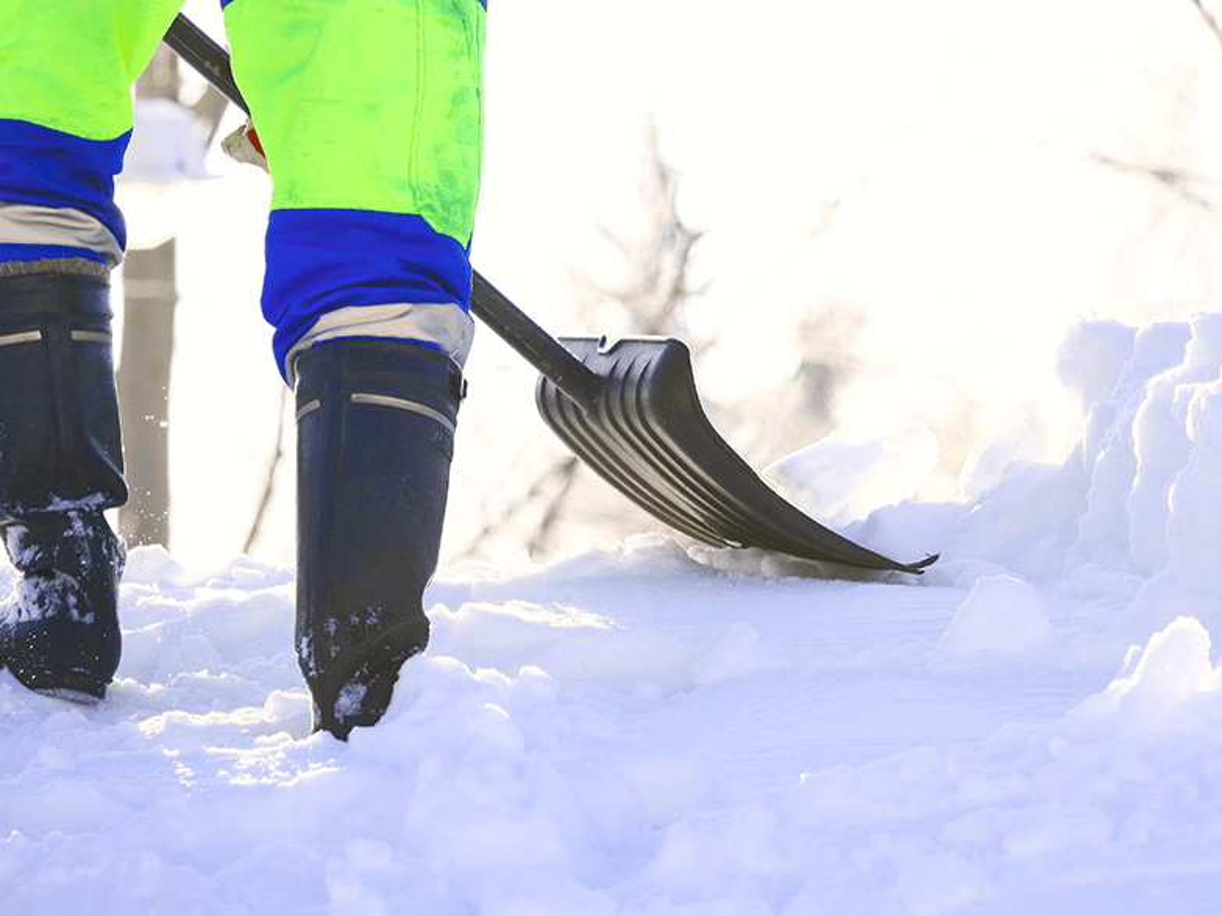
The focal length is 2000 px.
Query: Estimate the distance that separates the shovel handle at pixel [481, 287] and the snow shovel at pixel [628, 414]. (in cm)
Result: 21.8 centimeters.
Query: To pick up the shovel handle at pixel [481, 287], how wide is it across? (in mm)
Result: 34 millimeters.
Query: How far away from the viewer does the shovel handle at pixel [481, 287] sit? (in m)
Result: 1.944 meters.
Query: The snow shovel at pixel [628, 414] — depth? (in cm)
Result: 206.3 centimeters.
